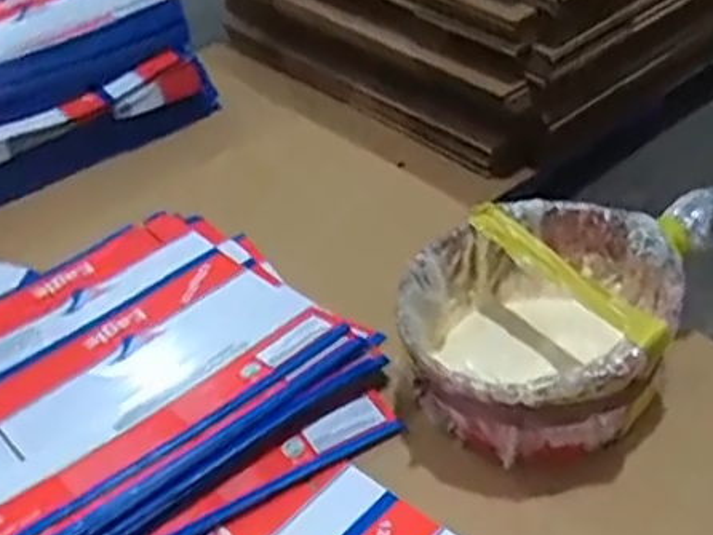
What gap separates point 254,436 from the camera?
64.0 cm

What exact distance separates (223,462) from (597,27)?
4.617 feet

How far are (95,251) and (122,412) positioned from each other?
23.1 centimetres

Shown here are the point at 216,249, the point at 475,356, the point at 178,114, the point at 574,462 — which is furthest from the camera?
the point at 178,114

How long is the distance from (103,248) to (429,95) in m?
1.28

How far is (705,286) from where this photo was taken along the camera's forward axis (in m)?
1.82

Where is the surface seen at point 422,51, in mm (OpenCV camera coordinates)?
(147, -458, 1984)

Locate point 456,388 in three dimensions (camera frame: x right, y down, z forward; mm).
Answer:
(63, 77, 560)

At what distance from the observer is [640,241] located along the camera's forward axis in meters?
0.64

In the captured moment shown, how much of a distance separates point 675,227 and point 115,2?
0.72 metres

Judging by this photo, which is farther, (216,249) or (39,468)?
(216,249)

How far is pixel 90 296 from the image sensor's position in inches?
31.95

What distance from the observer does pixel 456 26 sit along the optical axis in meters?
1.88

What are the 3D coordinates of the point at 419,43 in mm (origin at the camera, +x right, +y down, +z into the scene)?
(139, -472, 1975)

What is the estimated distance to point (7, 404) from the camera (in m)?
0.72

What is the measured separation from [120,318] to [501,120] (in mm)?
1263

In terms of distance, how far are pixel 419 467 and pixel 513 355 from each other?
0.11 metres

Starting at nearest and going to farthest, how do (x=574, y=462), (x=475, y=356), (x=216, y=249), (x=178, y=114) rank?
(x=574, y=462) < (x=475, y=356) < (x=216, y=249) < (x=178, y=114)

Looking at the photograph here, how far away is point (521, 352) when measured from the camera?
66.1 centimetres

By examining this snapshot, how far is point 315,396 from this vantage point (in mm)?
663

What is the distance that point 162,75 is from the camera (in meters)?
1.00

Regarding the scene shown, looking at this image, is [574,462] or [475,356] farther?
[475,356]

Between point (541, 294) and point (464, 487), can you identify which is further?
point (541, 294)
